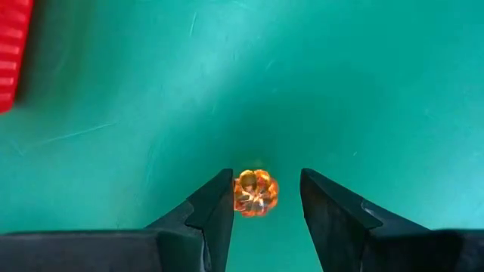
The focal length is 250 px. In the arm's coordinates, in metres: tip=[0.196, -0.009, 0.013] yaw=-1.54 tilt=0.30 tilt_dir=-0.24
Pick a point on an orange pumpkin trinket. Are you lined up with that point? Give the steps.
Orange pumpkin trinket: at (255, 192)
Spot straight below the gripper: (266, 179)
Error right in the picture ≈ -0.005 m
Error up in the picture ≈ -0.006 m
Picture right, in the arm's axes = (cos(yaw), sin(yaw)) = (cos(-1.54), sin(-1.54)) = (0.031, -1.000)
Picture up, in the arm's axes = (-sin(yaw), cos(yaw)) = (1.000, 0.031)
Move = error right * picture right + error up * picture up = -0.005 * (0.031, -1.000) + (-0.006) * (1.000, 0.031) = (-0.006, 0.005) m
Target = tip + move = (0.196, -0.009) + (-0.006, 0.005) = (0.190, -0.004) m
Distance to move = sqrt((-0.006)^2 + 0.005^2) = 0.008 m
Lined up (within 0.02 m)? 0.008 < 0.02, so yes
